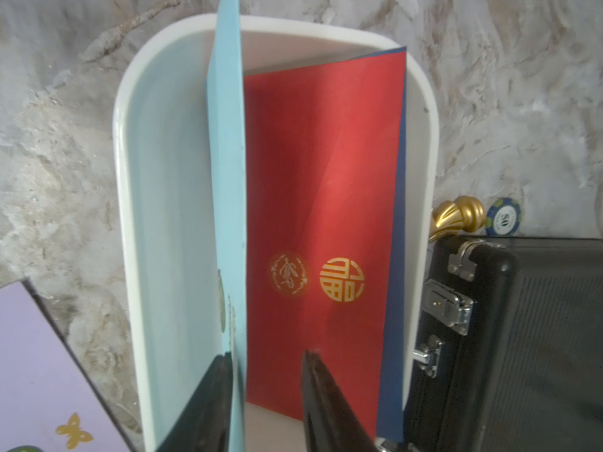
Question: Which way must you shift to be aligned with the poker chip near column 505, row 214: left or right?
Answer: Compared with the jaws, the poker chip near column 505, row 214 is off to the right.

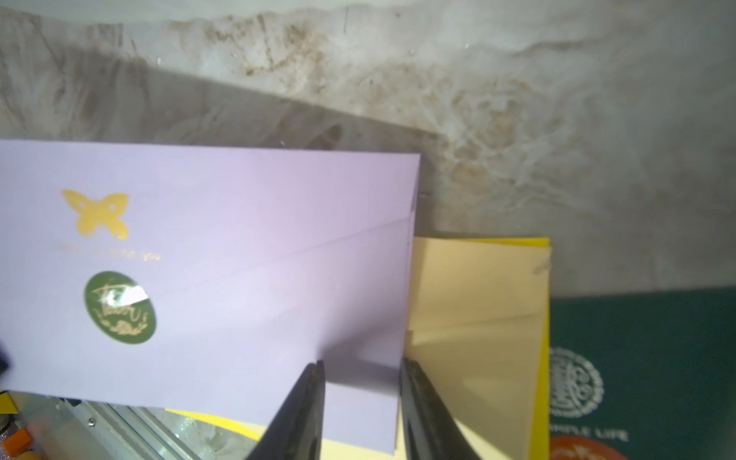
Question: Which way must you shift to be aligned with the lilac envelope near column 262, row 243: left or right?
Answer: Compared with the jaws, the lilac envelope near column 262, row 243 is off to the left.

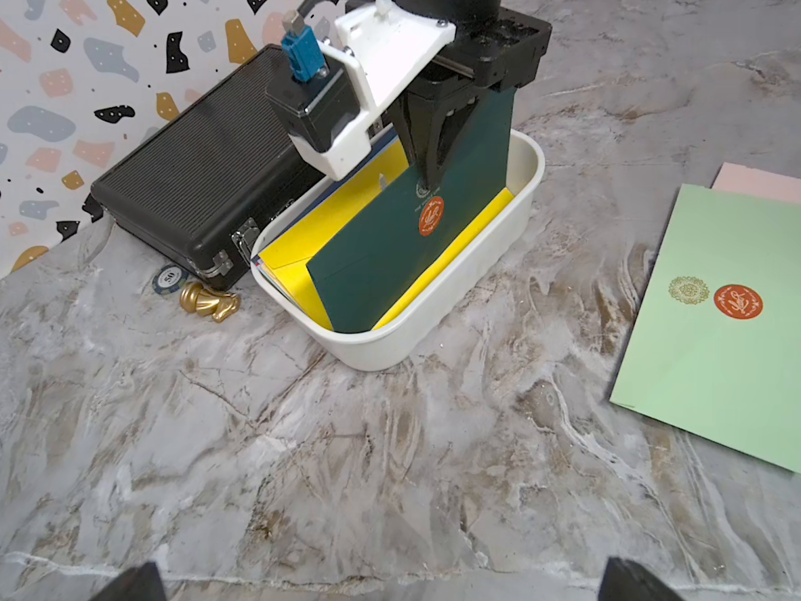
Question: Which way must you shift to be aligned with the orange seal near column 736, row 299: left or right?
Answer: Compared with the jaws, the orange seal near column 736, row 299 is off to the right.

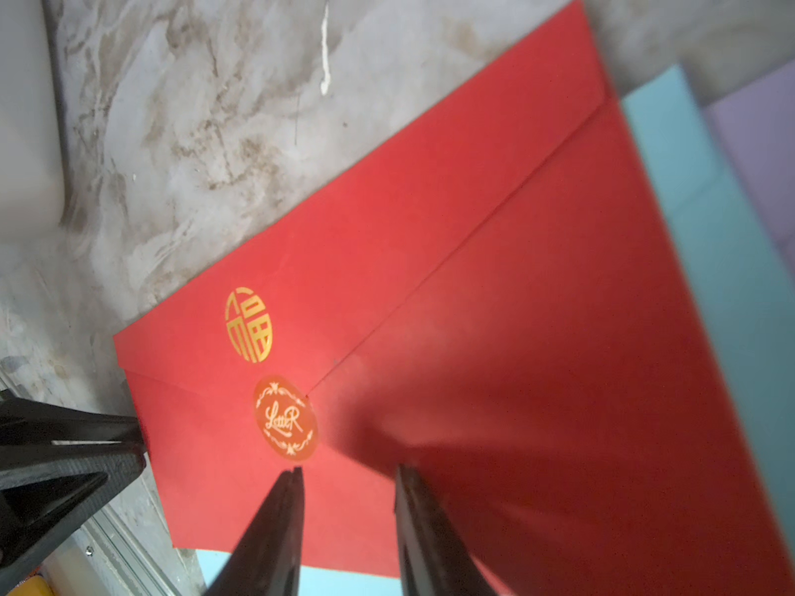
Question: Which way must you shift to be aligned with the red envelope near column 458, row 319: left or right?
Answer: Compared with the jaws, the red envelope near column 458, row 319 is off to the right.

